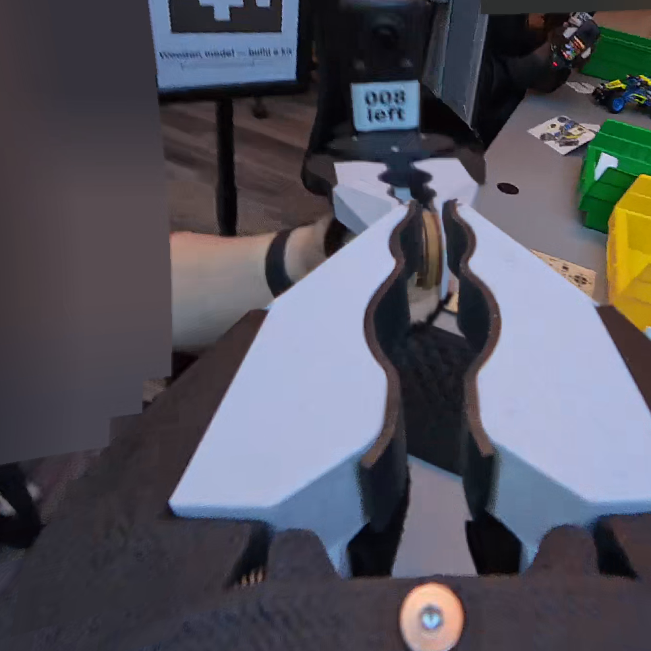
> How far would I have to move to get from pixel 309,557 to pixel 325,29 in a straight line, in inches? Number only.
48.3
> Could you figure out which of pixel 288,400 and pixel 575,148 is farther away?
pixel 575,148
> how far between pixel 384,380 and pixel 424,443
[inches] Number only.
13.4
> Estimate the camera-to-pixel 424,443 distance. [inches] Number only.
16.0
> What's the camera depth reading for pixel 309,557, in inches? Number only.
2.5
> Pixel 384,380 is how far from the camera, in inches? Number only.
3.3
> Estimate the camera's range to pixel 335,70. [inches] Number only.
44.6
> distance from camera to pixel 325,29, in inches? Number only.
43.1
